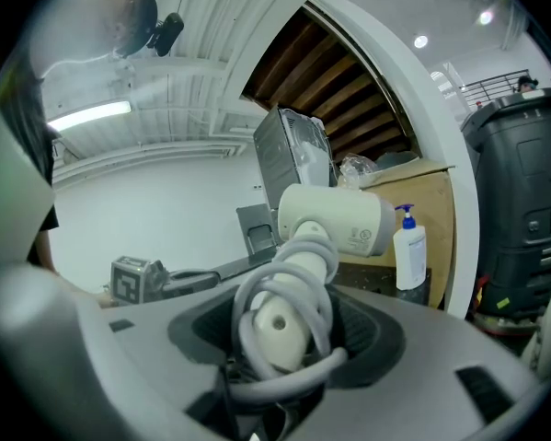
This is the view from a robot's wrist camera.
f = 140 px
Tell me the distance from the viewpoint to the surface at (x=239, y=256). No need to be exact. 257 cm
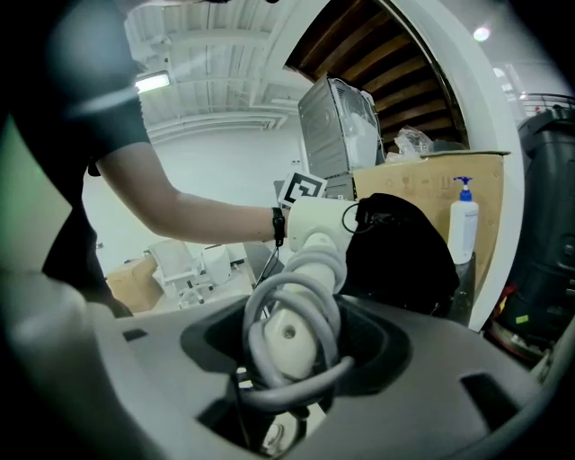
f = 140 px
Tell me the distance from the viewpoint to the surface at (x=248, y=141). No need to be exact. 229 cm
